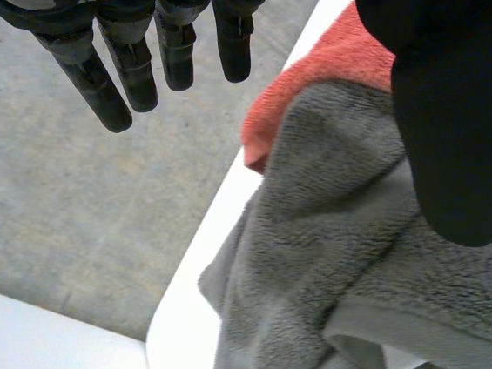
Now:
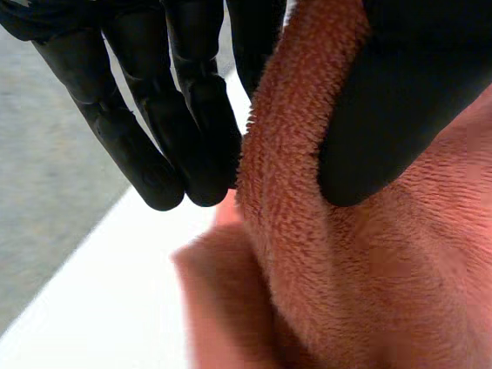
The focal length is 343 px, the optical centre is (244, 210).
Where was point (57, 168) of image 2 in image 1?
[189, 118]
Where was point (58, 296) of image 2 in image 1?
[216, 228]
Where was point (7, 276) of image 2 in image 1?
[169, 220]
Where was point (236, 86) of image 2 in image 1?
[333, 2]
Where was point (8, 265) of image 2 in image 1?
[168, 210]
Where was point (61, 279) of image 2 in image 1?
[213, 216]
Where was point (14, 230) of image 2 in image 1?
[167, 179]
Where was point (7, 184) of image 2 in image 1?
[154, 138]
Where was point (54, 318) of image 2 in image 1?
[219, 244]
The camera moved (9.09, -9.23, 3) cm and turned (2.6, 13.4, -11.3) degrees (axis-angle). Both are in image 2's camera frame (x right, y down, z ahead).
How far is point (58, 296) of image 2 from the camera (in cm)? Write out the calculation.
In image 1: (216, 228)
Lens distortion: small
Without the rotation = (216, 228) rotated by (-2.6, -13.4, 11.3) degrees = (128, 231)
Shift in x = 128 - 58 = 70 px
Pixels from centre = 128 - 244 = -116 px
Depth = (focal length * move right - pixels from centre * move ahead) / shift = (343 * 9.09 - (-116) * 3) / 70 = (3117.87 - (-348)) / 70 = 3465.87 / 70 = 49.5 cm
